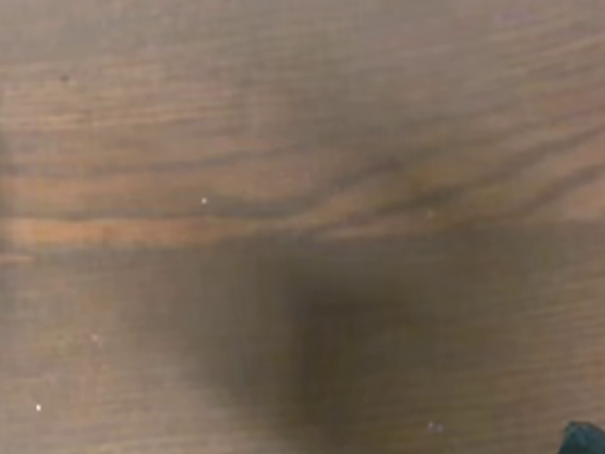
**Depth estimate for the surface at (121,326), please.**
11.7 in

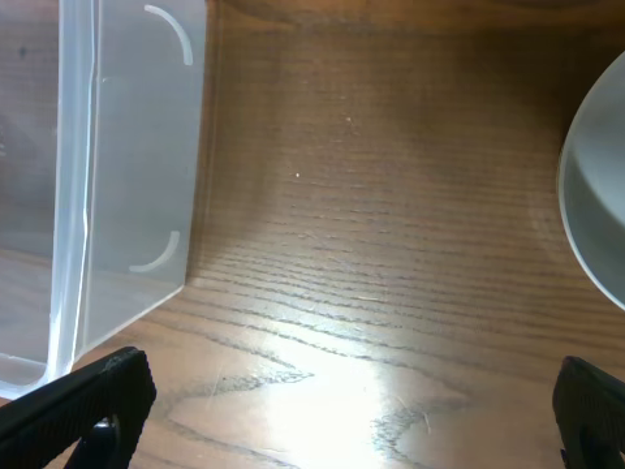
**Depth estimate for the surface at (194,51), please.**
8.8 in

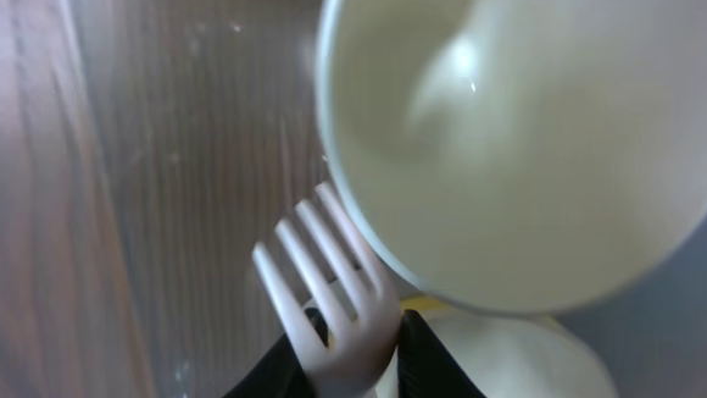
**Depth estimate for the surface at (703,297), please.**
8.4 in

